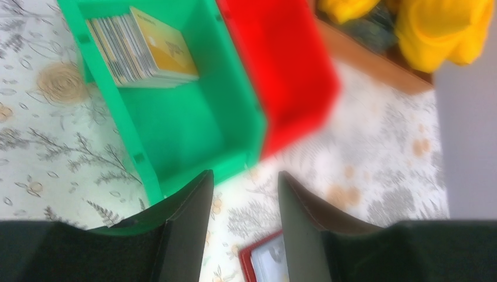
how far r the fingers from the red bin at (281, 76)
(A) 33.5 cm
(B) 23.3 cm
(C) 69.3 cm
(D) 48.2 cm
(B)

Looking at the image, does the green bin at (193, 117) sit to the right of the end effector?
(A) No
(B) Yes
(A)

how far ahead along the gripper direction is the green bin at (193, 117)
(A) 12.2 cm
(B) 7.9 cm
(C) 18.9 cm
(A)

